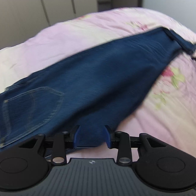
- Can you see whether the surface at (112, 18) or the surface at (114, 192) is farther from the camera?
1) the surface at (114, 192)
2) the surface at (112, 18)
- 2)
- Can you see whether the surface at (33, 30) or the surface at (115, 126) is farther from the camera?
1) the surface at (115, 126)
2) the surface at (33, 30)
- 2)
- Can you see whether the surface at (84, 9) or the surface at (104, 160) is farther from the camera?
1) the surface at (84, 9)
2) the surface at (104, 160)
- 1)
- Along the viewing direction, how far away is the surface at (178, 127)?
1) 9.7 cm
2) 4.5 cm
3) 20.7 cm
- 3)
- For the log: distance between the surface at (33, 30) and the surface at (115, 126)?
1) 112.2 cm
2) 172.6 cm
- 2)
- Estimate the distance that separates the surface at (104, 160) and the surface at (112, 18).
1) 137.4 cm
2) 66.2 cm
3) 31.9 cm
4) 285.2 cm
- 2)
